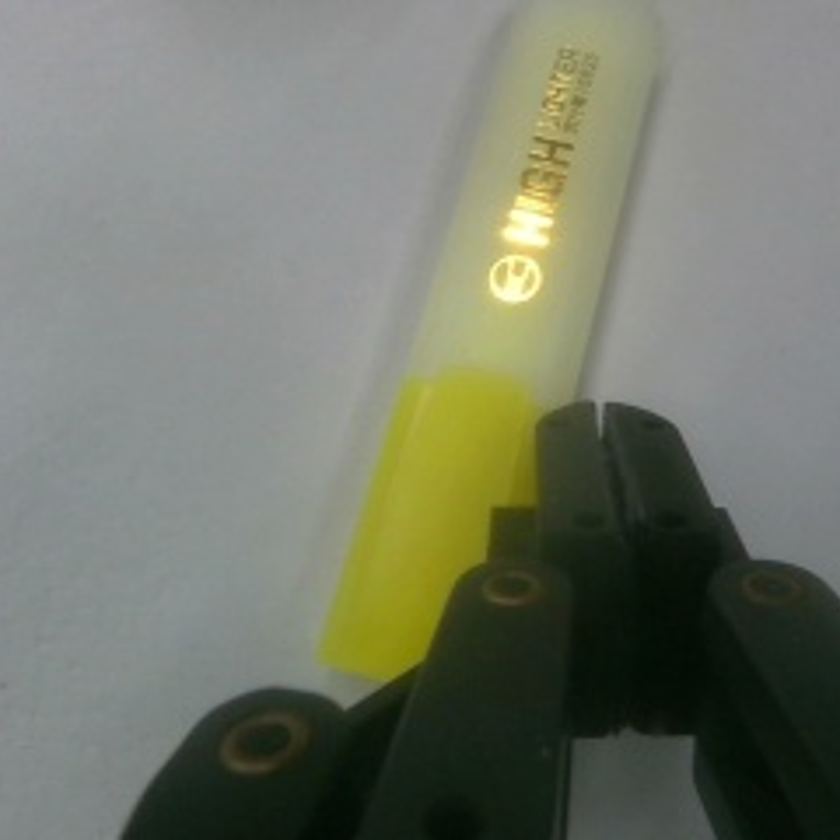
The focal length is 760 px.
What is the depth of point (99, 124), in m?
0.130
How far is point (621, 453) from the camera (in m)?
0.090
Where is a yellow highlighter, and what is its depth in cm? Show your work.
Pixel: (526, 246)
Opposite edges: (425, 314), (578, 362)
Size in pixels = sqrt((578 - 425)**2 + (362 - 314)**2) = 160 px
Real size ~ 2.6 cm
Distance from the camera = focal length * real size / size in pixels = 760 * 2.6 / 160 = 12.3 cm
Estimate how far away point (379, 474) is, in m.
0.113
